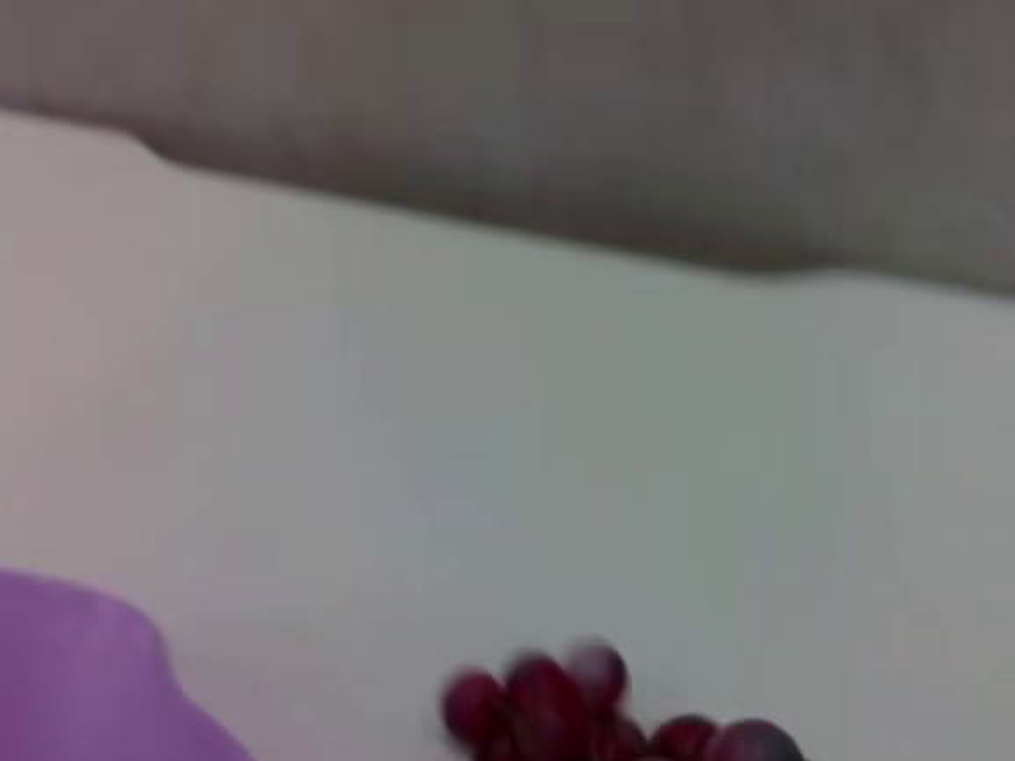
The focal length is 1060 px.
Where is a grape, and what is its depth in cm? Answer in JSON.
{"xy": [599, 670], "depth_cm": 31.4}
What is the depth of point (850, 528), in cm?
39.7
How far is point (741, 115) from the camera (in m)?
0.476
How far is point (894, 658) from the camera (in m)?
0.357
